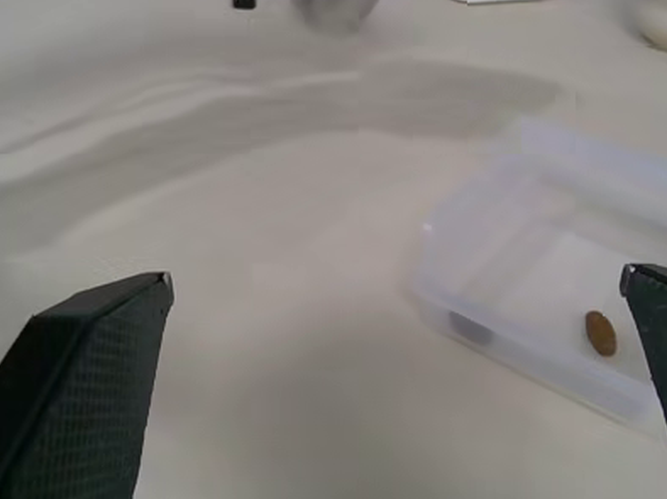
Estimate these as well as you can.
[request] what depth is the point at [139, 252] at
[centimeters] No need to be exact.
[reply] 31 centimeters.
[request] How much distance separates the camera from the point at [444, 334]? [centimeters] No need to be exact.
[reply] 25 centimeters.
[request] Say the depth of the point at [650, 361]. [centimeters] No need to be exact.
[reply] 10 centimeters.
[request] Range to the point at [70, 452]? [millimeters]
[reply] 68 millimeters.
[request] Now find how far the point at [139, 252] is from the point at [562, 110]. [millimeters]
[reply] 255 millimeters.
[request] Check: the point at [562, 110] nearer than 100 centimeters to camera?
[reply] Yep.
